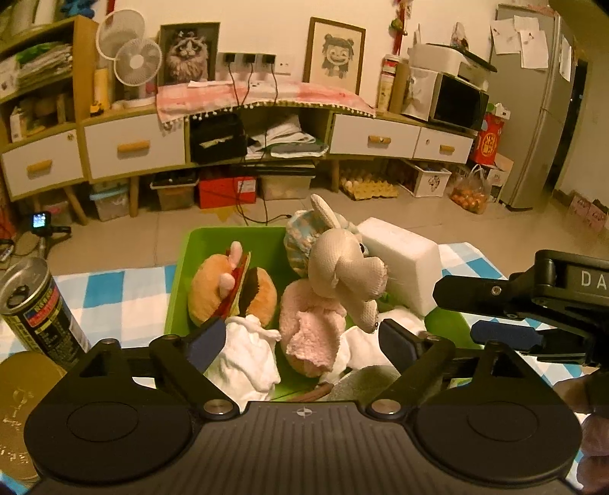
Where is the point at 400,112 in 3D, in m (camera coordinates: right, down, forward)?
(0.491, -0.730, 1.246)

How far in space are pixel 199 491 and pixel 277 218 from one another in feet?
3.355

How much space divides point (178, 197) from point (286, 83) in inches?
24.37

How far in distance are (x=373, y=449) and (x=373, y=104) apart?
60.83 inches

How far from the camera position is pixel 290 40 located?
3.192 feet

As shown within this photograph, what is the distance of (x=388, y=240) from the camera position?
0.801 ft

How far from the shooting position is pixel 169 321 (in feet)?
0.623

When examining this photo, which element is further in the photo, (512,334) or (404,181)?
(404,181)

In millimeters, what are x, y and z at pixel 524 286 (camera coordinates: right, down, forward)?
(92, 12, 91)

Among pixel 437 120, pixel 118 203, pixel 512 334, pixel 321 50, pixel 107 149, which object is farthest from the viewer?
pixel 437 120

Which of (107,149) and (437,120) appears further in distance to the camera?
(437,120)

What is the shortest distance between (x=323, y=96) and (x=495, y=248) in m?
1.015

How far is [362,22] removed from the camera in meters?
0.999

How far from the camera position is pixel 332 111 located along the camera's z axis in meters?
0.972

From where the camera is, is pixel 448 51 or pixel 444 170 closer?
pixel 448 51

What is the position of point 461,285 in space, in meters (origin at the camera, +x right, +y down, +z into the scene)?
(0.076, 0.014, 0.121)

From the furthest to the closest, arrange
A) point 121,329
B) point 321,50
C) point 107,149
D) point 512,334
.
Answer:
point 321,50 > point 107,149 > point 121,329 > point 512,334

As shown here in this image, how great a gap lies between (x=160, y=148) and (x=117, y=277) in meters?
0.701

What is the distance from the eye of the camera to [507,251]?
3.655 ft

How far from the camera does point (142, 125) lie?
74.6 cm

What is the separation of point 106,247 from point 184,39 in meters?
0.846

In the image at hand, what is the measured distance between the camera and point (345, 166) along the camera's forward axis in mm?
1306

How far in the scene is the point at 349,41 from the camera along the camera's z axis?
1.045 metres
